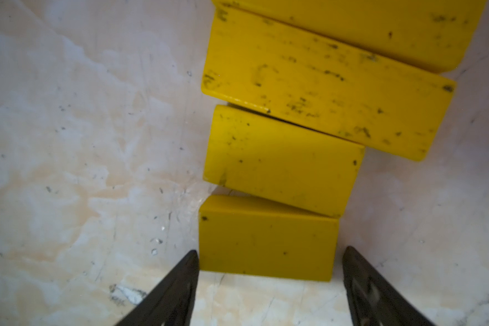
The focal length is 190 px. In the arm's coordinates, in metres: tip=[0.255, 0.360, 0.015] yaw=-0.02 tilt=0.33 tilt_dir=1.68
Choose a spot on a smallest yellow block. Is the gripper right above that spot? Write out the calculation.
Smallest yellow block: pixel (267, 241)
Where the gripper would land: (268, 263)
Gap right in the image: about 0.000 m
Gap up in the image: about 0.019 m
Image right, in the arm's axes = (cos(yaw), sin(yaw)) = (cos(-0.02), sin(-0.02)) = (1.000, -0.020)
Image up, in the arm's axes = (-sin(yaw), cos(yaw)) = (0.020, 1.000)
Move = gap right * image right + gap up * image up = 0.000 * (1.000, -0.020) + 0.019 * (0.020, 1.000) = (0.000, 0.019) m
New position = tip + move = (0.255, 0.360) + (0.000, 0.019) = (0.255, 0.379) m
Length of the move = sqrt(0.000^2 + 0.019^2) = 0.019 m
Lined up (within 0.02 m)? 0.019 < 0.02, so yes
